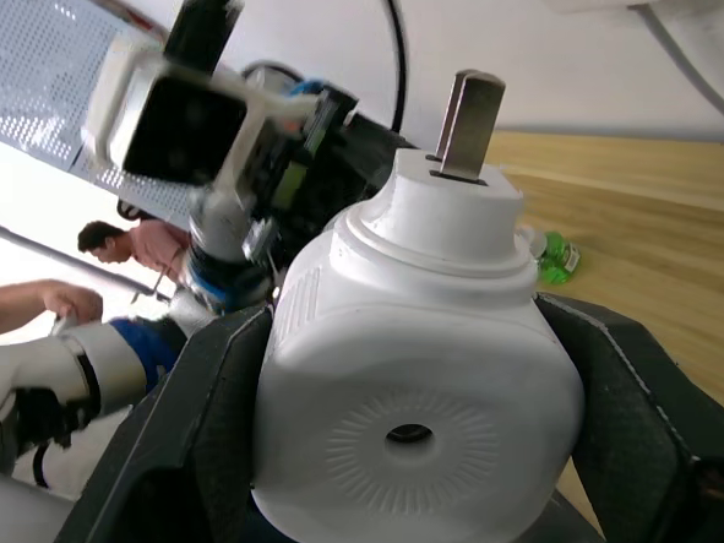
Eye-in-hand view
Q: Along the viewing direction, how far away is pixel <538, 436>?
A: about 3.1 inches
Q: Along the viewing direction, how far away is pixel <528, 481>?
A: about 3.4 inches
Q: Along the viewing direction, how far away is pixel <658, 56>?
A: about 12.9 inches
